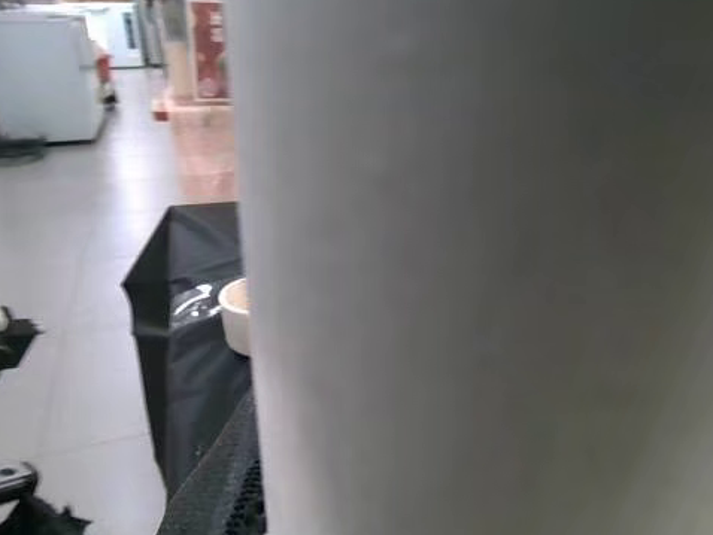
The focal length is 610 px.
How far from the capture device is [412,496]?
0.199 feet

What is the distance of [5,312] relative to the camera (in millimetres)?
223

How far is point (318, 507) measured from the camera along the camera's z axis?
64 mm

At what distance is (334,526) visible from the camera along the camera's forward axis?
6.4cm

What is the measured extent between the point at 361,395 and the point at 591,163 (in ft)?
0.10

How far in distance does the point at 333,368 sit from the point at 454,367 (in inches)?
0.48

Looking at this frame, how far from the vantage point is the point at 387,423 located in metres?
0.06

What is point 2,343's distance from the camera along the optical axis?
21.0 cm

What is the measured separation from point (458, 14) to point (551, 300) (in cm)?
2.5

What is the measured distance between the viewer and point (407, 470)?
60 mm

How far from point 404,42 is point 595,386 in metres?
0.04

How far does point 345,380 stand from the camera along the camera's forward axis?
6.0 centimetres

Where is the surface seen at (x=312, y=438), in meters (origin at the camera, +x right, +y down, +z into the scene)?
(-0.005, 0.018, 0.063)

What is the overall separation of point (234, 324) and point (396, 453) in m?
0.43

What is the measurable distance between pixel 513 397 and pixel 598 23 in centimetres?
3.3

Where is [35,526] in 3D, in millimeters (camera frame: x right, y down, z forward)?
(-117, 95, 220)

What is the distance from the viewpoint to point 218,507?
69 millimetres

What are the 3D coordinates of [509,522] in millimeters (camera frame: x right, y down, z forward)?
(15, 26, 59)
